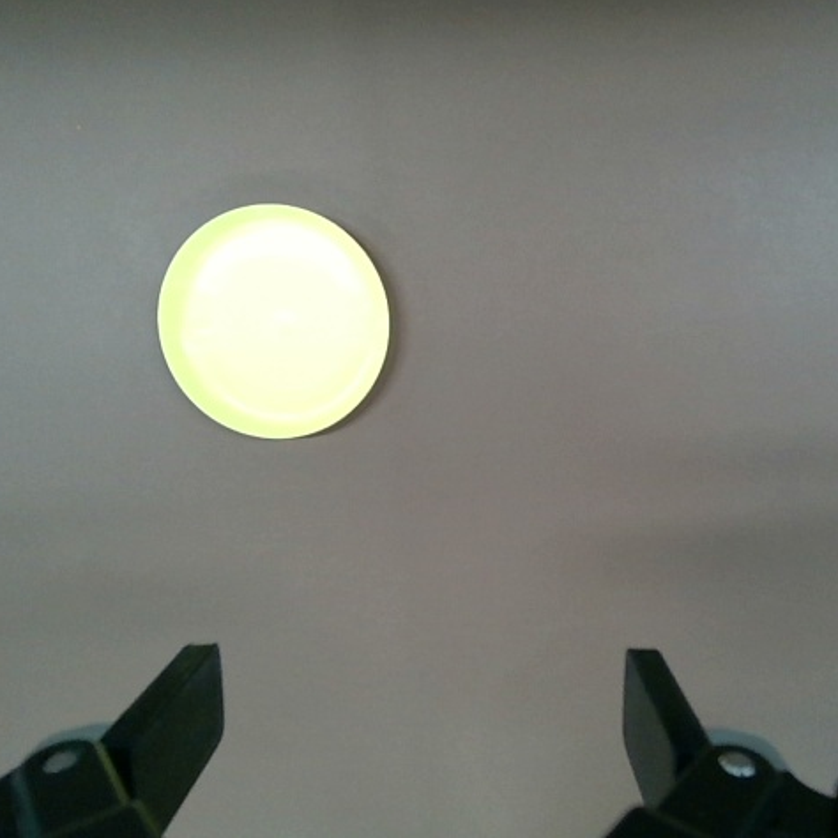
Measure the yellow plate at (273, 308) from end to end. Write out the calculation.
True span ≈ 18.4 cm
Opposite edges: (273, 205), (273, 437)
Span in the image = 437 − 205 = 232 px
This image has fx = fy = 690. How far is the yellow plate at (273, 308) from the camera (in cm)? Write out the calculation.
Depth = focal length × true span / span in the image = 690 × 18.4 / 232 = 54.7 cm
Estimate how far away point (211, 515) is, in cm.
57.7
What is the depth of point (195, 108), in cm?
53.9
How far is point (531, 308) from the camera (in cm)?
55.4
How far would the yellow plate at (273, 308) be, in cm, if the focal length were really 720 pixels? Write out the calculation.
Depth = focal length × true span / span in the image = 720 × 18.4 / 232 = 57.1 cm
